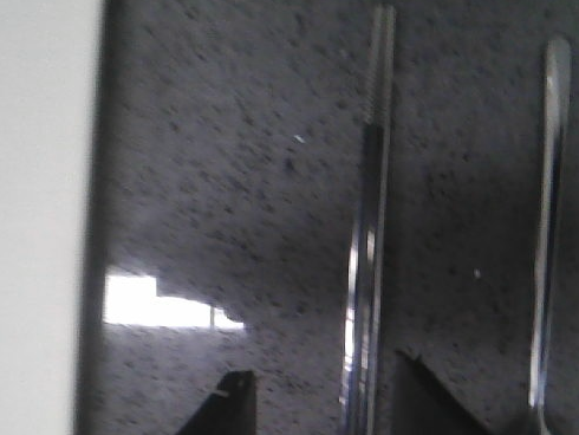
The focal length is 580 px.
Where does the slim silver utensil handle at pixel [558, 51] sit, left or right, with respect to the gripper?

right

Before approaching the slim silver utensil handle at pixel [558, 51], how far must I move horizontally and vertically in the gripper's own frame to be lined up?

7.9 centimetres right / 6.5 centimetres up

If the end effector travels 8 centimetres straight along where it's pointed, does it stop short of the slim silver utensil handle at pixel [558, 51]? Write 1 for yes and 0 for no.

1

